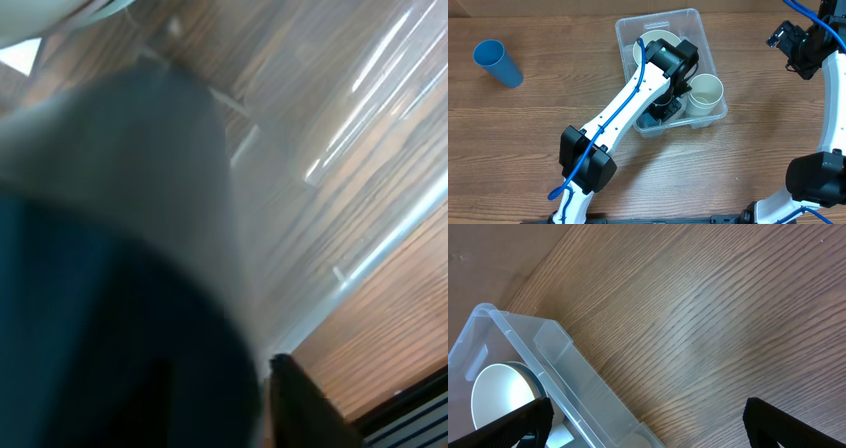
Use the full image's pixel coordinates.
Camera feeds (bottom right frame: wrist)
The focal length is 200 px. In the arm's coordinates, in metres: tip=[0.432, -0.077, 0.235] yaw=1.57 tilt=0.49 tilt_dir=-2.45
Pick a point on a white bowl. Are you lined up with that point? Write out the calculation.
White bowl: at (501, 398)
Where the gripper would land: (694, 350)
Gap right in the image: about -0.363 m
Gap up in the image: about -0.108 m
Image right, in the arm's axes = (cos(yaw), sin(yaw)) = (cos(1.57), sin(1.57)) = (0.001, 1.000)
Image up, in the arm's axes = (-sin(yaw), cos(yaw)) = (-1.000, 0.001)
Move = gap right * image right + gap up * image up = -0.363 * (0.001, 1.000) + (-0.108) * (-1.000, 0.001) = (0.108, -0.363) m
Target = tip + move = (0.432, -0.077) + (0.108, -0.363) = (0.540, -0.440) m
Distance to move = sqrt(0.108^2 + (-0.363)^2) = 0.379 m
Lined up (within 0.02 m)? 0.379 >= 0.02, so no
